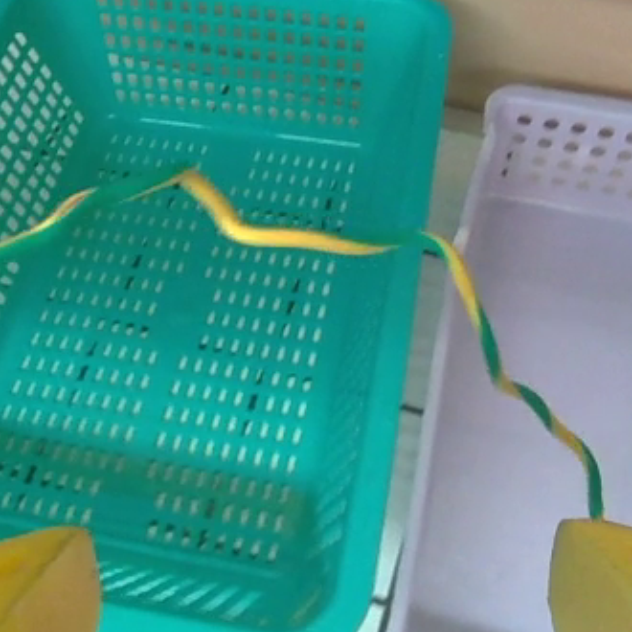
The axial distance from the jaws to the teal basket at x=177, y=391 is 28.5 centimetres.
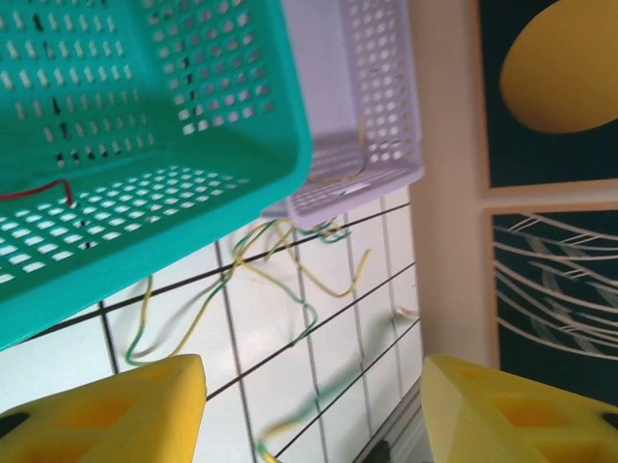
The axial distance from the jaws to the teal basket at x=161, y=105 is 21.5 centimetres.
